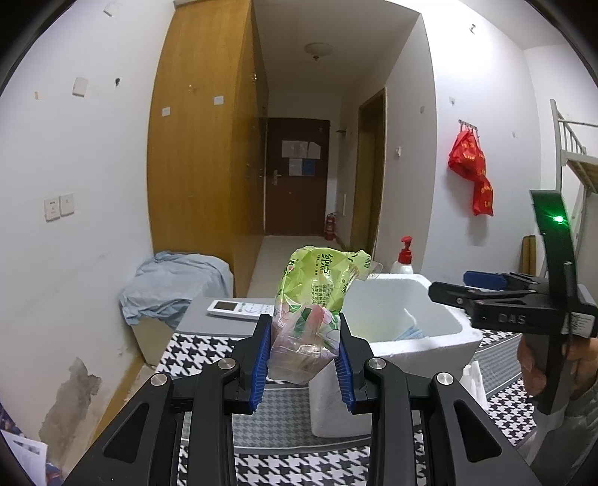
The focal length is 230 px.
Quick one: depth of the surface at [212, 245]?
About 55.0 inches.

Which is more close to camera, the surface at [383, 282] or the surface at [139, 236]?
The surface at [383, 282].

Which of the surface at [363, 68] or the surface at [246, 348] is the shorter distance from the camera?
The surface at [246, 348].

What is the distance between the camera and the surface at [307, 173]?
About 144.8 inches.

Could you estimate how far the surface at [232, 363] is from the camera?
About 3.0 inches.

Measure how far the surface at [363, 68] and the surface at [307, 173] are from each other.
About 77.9 inches.

